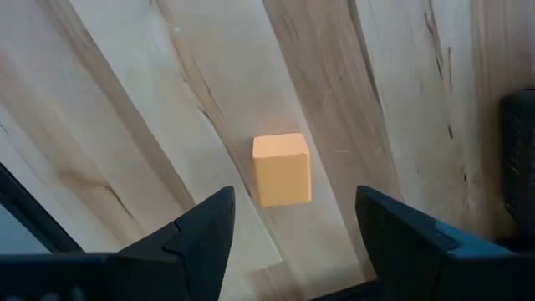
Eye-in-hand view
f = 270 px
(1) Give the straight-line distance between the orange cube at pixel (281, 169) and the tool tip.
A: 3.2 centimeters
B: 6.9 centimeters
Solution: A: 3.2 centimeters
